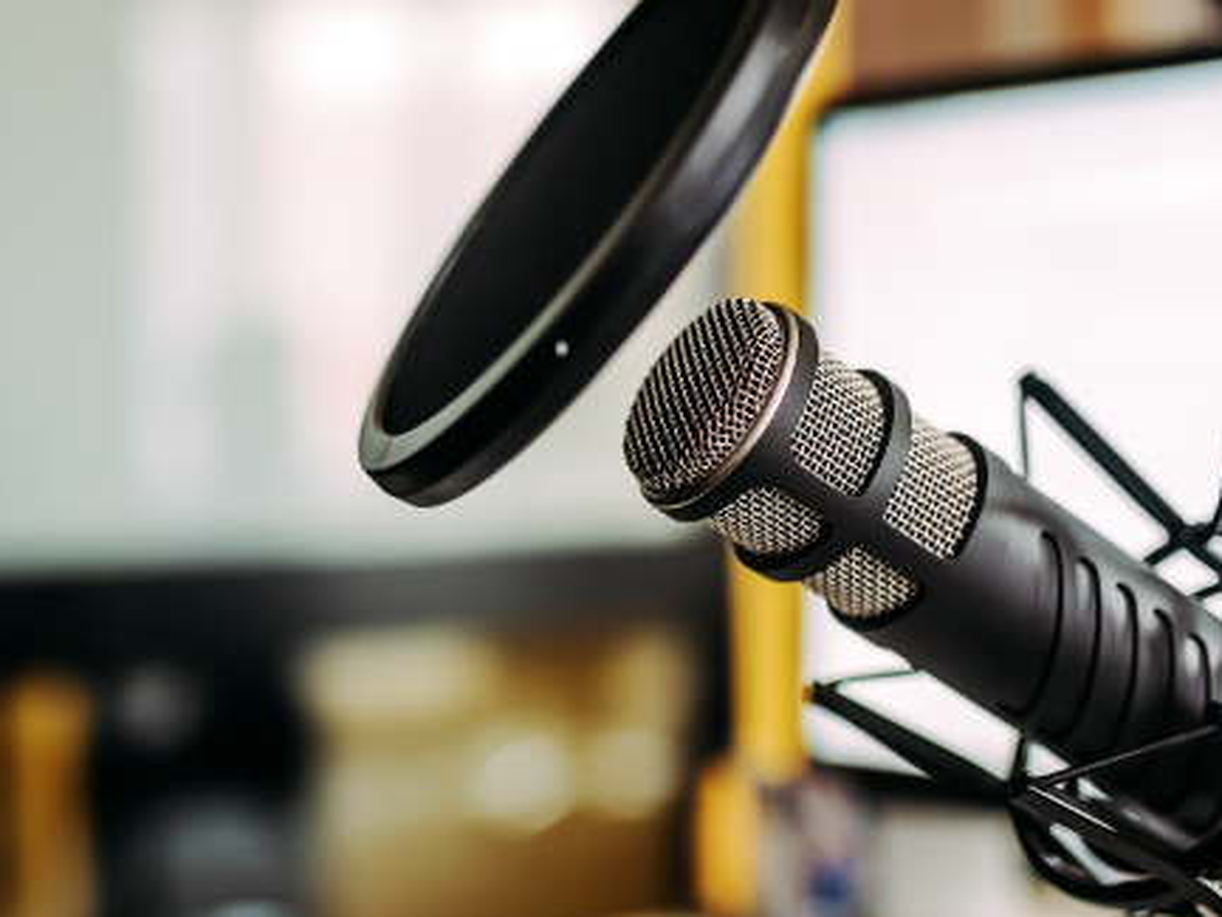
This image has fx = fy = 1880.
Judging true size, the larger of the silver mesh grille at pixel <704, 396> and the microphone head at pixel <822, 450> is the microphone head.
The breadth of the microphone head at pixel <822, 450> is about 4.7 cm.
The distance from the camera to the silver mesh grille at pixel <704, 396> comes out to 41.7 cm.
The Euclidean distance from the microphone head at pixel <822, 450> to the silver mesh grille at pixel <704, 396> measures 3.0 cm.
